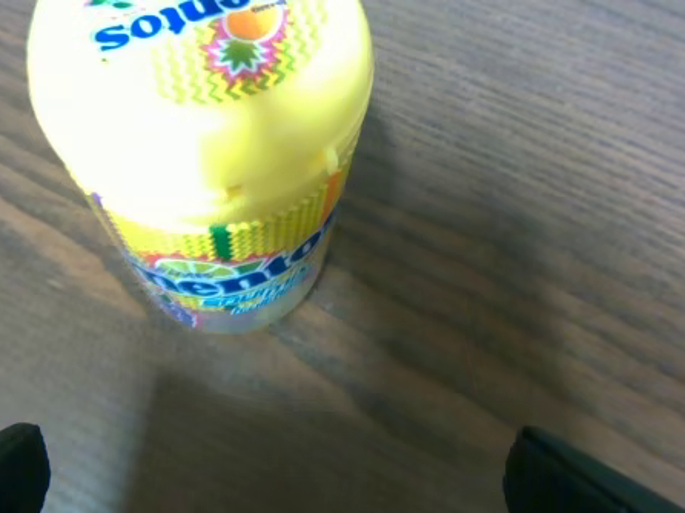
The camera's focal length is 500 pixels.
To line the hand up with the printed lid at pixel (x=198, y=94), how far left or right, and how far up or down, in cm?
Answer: The offset is 0.9 cm to the left and 6.5 cm up.
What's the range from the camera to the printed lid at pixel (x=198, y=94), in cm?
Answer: The camera is 6.9 cm from the printed lid at pixel (x=198, y=94).
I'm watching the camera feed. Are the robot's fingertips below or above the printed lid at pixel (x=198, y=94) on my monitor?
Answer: In the camera image, the robot's fingertips are below the printed lid at pixel (x=198, y=94).
